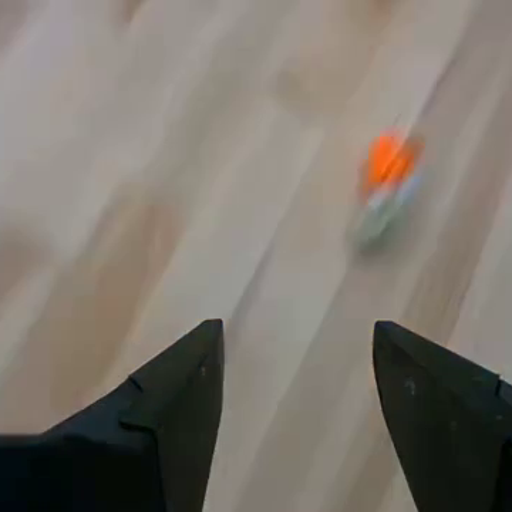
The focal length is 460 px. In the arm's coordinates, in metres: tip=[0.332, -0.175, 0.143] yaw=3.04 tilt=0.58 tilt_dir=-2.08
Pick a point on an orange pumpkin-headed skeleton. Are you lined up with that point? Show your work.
Orange pumpkin-headed skeleton: at (391, 162)
Going straight down, the gripper lands at: (210, 341)
Error right in the picture: about 0.100 m
Error up in the picture: about 0.103 m
Picture right, in the arm's axes = (cos(yaw), sin(yaw)) = (cos(3.04), sin(3.04)) = (-0.995, 0.101)
Picture up, in the arm's axes = (-sin(yaw), cos(yaw)) = (-0.101, -0.995)
Move = error right * picture right + error up * picture up = 0.100 * (-0.995, 0.101) + 0.103 * (-0.101, -0.995) = (-0.110, -0.092) m
Target = tip + move = (0.332, -0.175) + (-0.110, -0.092) = (0.222, -0.267) m
Distance to move = sqrt((-0.110)^2 + (-0.092)^2) = 0.143 m
Lined up (within 0.02 m)? 0.143 >= 0.02, so no
